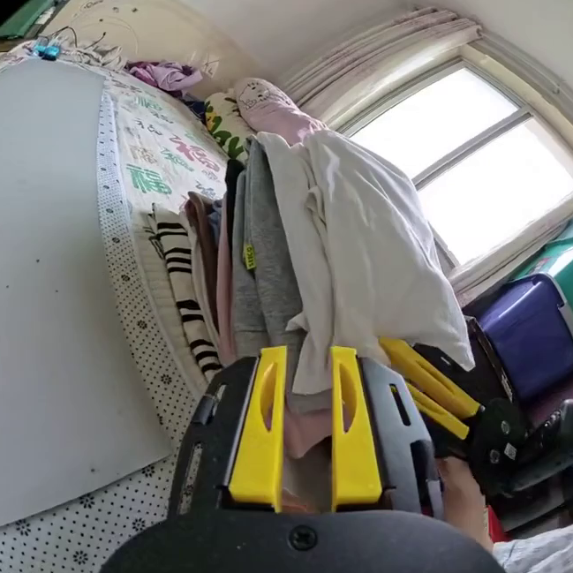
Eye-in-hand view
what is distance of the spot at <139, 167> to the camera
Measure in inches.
Approx. 18.8 in
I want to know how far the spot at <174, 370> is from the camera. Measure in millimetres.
Approx. 234 mm
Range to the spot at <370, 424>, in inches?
Approx. 2.7 in
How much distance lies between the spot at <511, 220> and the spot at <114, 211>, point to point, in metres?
Approx. 2.085 m
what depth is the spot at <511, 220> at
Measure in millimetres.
Approx. 1283 mm
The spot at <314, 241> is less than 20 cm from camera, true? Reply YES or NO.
NO
